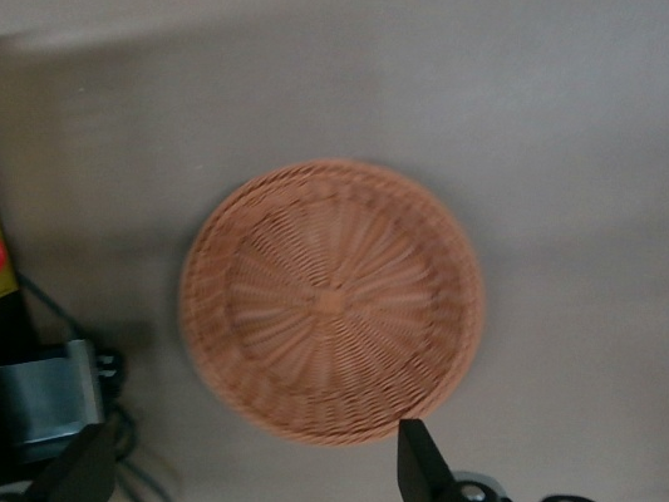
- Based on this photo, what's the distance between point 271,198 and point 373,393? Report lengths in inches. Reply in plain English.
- I'd say 9.3 inches.
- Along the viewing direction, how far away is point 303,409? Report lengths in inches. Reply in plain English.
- Estimated at 20.6 inches.
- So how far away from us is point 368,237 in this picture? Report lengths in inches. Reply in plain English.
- 19.6 inches.
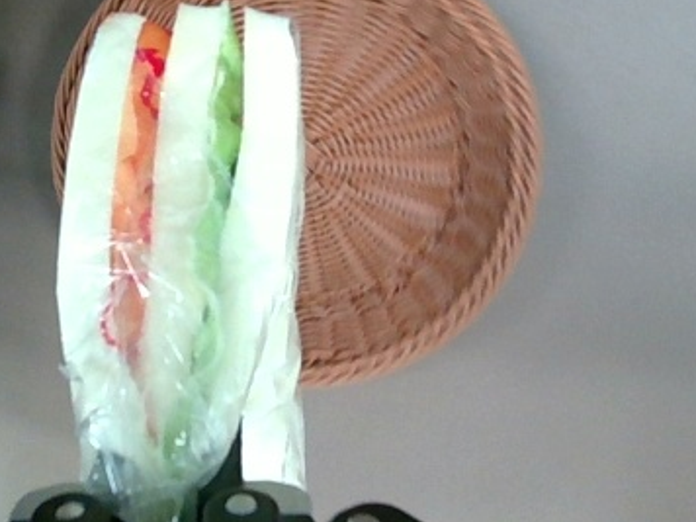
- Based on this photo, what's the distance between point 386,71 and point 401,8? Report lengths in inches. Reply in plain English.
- I'd say 1.6 inches.
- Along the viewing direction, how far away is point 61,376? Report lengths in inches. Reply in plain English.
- Estimated at 22.7 inches.
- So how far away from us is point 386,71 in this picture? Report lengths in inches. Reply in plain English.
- 18.4 inches.
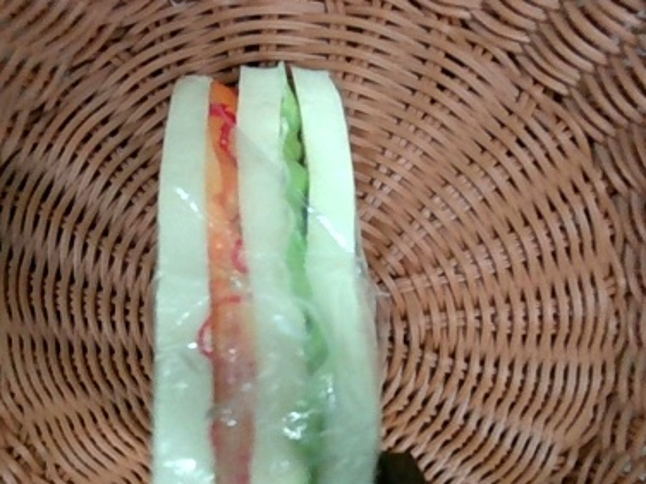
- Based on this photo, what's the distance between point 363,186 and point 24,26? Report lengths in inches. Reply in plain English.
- I'd say 4.4 inches.
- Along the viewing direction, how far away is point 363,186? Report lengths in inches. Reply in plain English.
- Estimated at 8.4 inches.
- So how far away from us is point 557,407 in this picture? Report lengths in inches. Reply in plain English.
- 9.0 inches.
